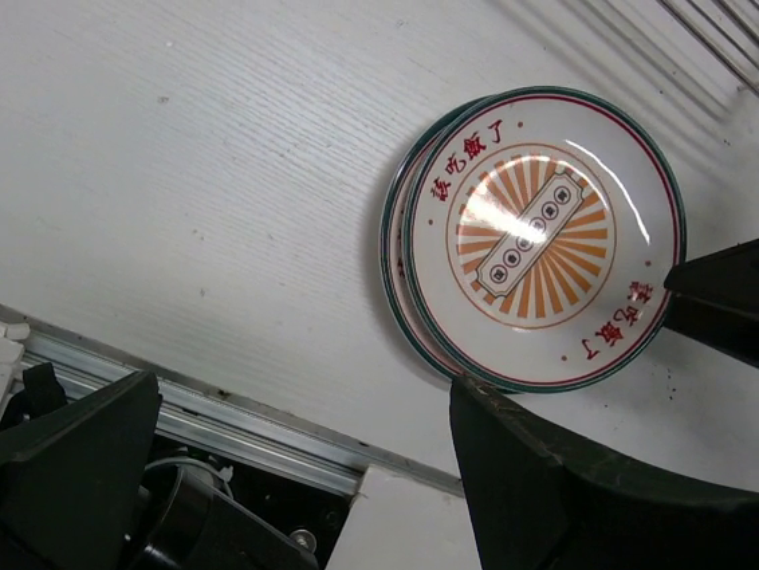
**Question:** Please tell me the depth of the top plate seen at x=531, y=235 as seen from the camera. Answer in cm. Digits only.
**Answer:** 33.2

**Question:** What's the sideways correction so the jaws line up with the top plate seen at x=531, y=235 (cm)? Digits only. Count left as positive.
**Answer:** -13.8

**Question:** So is the metal rail seen at x=209, y=416 left of the fingers, or right of them?
**Answer:** left

**Question:** How far is it, along the gripper's heading, from the fingertips to the metal rail seen at x=209, y=416 (cm)? Digits only.
**Answer:** 7.0

